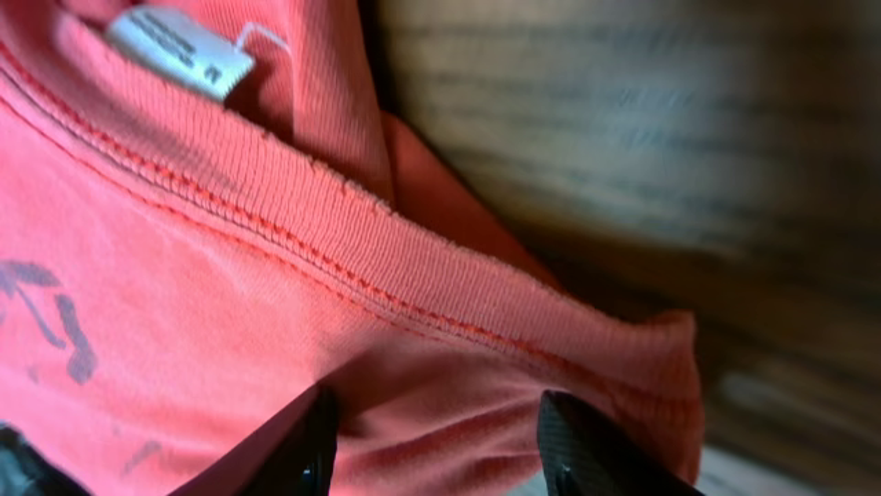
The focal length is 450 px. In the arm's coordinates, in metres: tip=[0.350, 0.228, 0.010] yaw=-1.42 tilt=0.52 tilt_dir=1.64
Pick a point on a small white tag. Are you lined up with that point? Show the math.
Small white tag: at (152, 33)
Spot straight below the gripper: (435, 410)
Gap right in the image ≈ -0.058 m
Gap up in the image ≈ 0.073 m
Image right, in the arm's axes = (cos(yaw), sin(yaw)) = (cos(-1.42), sin(-1.42)) = (0.150, -0.989)
Image up, in the arm's axes = (-sin(yaw), cos(yaw)) = (0.989, 0.150)
Move = gap right · image right + gap up · image up = -0.058 · (0.150, -0.989) + 0.073 · (0.989, 0.150) = (0.063, 0.068) m
Goal = tip + move = (0.350, 0.228) + (0.063, 0.068) = (0.413, 0.296) m
Distance to move = √(0.063² + 0.068²) = 0.093 m
Lined up (within 0.02 m)? 0.093 ≥ 0.02, so no
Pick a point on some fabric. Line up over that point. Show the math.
Fabric: at (252, 252)
Spot straight below the gripper: (435, 410)
Gap right in the image ≈ -0.034 m
Gap up in the image ≈ 0.034 m
Image right, in the arm's axes = (cos(yaw), sin(yaw)) = (cos(-1.42), sin(-1.42)) = (0.150, -0.989)
Image up, in the arm's axes = (-sin(yaw), cos(yaw)) = (0.989, 0.150)
Move = gap right · image right + gap up · image up = -0.034 · (0.150, -0.989) + 0.034 · (0.989, 0.150) = (0.029, 0.039) m
Goal = tip + move = (0.350, 0.228) + (0.029, 0.039) = (0.379, 0.267) m
Distance to move = √(0.029² + 0.039²) = 0.049 m
Lined up before moving (within 0.02 m)? 0.049 ≥ 0.02, so no
